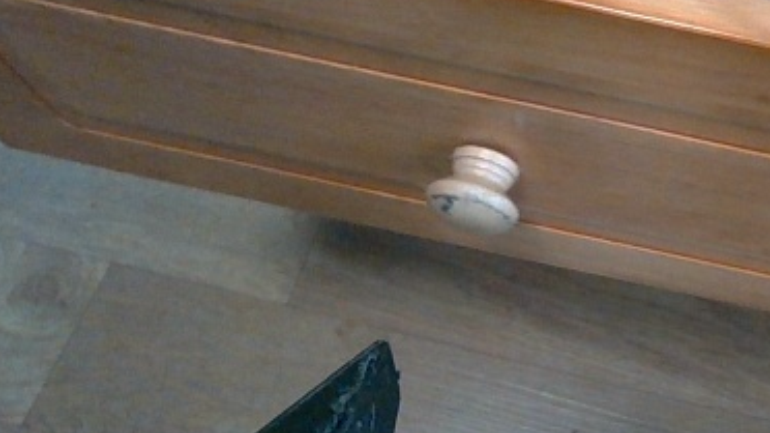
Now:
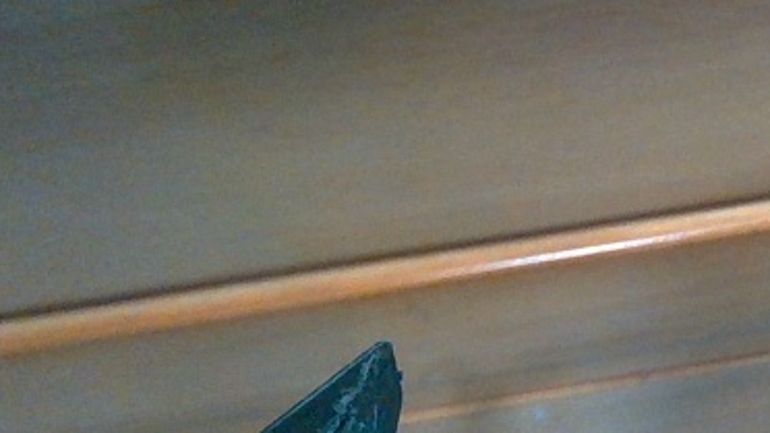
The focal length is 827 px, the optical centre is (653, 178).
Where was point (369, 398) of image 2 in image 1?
on the gripper
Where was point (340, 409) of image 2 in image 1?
on the gripper
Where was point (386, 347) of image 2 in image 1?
on the gripper
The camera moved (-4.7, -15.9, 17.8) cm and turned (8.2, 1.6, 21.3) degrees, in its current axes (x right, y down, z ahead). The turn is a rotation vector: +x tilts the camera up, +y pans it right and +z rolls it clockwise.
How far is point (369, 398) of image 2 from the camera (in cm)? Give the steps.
Match in image 1: it moves with the camera, so can't triangulate
Depth: about 8.9 cm
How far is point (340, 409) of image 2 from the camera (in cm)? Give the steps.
Match in image 1: it moves with the camera, so can't triangulate
Depth: about 8.4 cm
